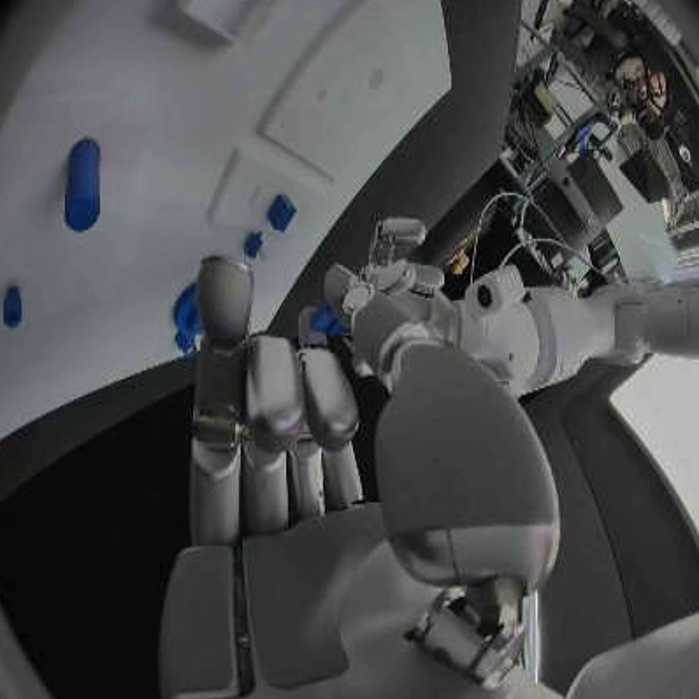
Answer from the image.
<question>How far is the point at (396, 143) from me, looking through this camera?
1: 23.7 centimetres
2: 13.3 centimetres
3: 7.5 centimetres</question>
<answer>1</answer>
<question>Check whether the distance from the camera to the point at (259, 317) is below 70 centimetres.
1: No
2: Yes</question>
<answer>2</answer>
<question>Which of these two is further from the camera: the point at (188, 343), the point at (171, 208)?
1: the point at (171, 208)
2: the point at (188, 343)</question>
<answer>2</answer>
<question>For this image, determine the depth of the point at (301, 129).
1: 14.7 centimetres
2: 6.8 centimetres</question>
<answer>1</answer>
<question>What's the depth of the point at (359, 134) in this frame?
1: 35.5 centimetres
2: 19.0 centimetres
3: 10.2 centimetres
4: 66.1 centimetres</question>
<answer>2</answer>
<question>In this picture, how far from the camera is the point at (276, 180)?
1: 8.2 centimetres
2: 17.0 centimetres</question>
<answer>2</answer>
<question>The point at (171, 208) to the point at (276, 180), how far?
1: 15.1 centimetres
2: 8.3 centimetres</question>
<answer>2</answer>
